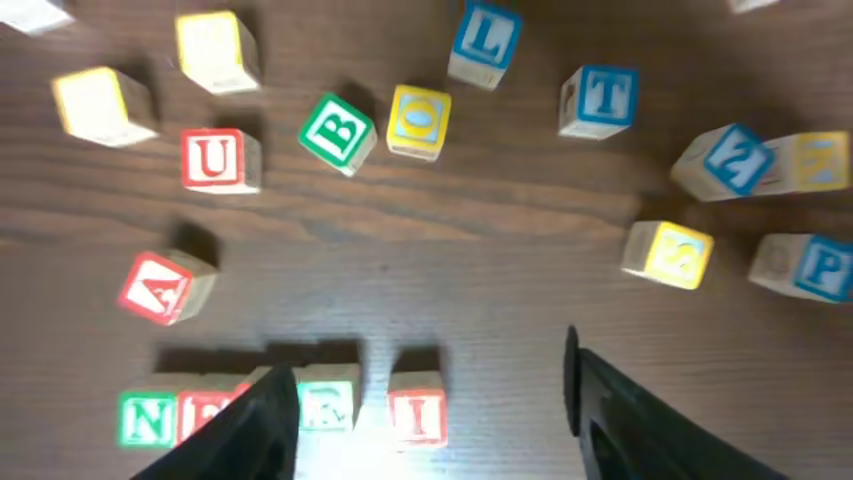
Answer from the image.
### If I'm looking into the lens and want the yellow-faced cube at (419,120) moved next to the red-faced cube at (220,152), do I move it to my right or left?
1: left
2: right
2: right

### Switching this landscape shot to portrait by rotating it 90 degrees to the right, is the red-faced cube at (220,152) above or below the patterned cube at (600,91)?
1: below
2: above
2: above

### In the camera's image, would moving the yellow-faced cube at (419,120) straight to the right head it toward the patterned cube at (600,91)?
1: no
2: yes
2: yes

